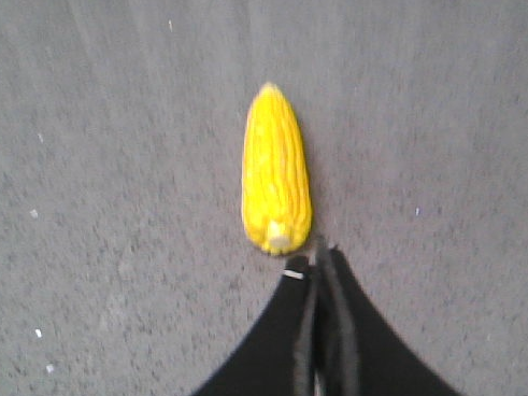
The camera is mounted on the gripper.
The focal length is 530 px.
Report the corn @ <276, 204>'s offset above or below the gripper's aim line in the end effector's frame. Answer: down by 9.2 centimeters
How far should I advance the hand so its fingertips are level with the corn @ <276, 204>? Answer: 22.8 centimeters
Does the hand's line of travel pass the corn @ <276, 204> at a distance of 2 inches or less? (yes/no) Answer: no
